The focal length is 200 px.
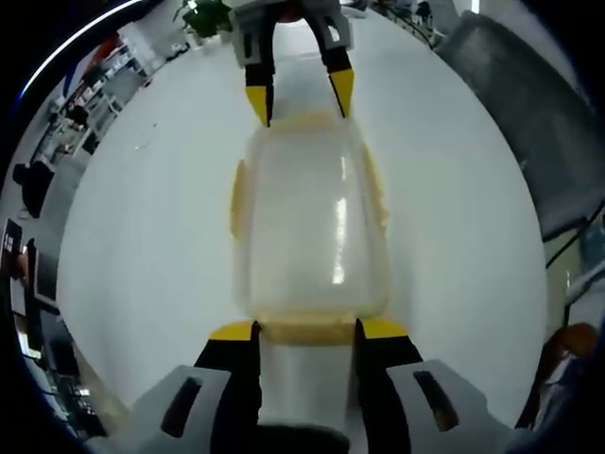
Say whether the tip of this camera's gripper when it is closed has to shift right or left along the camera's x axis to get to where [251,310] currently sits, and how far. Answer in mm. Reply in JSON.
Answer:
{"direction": "left", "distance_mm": 38}

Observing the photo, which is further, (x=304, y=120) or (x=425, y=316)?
(x=304, y=120)

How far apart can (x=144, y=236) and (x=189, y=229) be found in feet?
0.260

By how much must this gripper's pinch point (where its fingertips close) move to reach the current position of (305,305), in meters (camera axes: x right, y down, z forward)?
(0.001, 0.003, 0.005)

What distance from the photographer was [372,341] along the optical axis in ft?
0.255

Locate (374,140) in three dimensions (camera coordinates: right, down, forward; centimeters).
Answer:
(6.3, -8.2, 16.9)

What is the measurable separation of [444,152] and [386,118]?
0.071m

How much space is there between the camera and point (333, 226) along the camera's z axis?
146mm

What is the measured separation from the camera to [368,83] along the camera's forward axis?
20.5 centimetres

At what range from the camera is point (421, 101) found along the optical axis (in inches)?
7.22

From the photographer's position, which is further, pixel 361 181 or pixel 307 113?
pixel 307 113

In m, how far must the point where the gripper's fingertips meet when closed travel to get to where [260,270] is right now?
0.042

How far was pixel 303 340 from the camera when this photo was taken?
4.56 inches

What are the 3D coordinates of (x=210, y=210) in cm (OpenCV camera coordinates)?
(-9.0, -1.6, 17.0)

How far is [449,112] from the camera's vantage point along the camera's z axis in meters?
0.173

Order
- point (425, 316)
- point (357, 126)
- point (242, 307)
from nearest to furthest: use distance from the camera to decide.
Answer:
point (425, 316) < point (242, 307) < point (357, 126)

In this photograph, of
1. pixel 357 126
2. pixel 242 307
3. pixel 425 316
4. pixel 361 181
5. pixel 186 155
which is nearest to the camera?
pixel 425 316

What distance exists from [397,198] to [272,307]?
0.125 m

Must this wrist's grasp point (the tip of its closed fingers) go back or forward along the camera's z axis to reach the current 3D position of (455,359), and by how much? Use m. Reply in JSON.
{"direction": "back", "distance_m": 0.029}

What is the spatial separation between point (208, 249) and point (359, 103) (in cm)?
21.7

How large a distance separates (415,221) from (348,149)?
8.5 cm

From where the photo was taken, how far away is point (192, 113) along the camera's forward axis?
24.9 centimetres

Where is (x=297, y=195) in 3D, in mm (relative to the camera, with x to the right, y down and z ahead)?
(-8, -26, 160)

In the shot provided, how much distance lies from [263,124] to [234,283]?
16.6cm

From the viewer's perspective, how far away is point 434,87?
0.635ft

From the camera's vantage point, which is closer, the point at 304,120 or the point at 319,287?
the point at 319,287

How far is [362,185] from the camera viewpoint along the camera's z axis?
0.154 metres
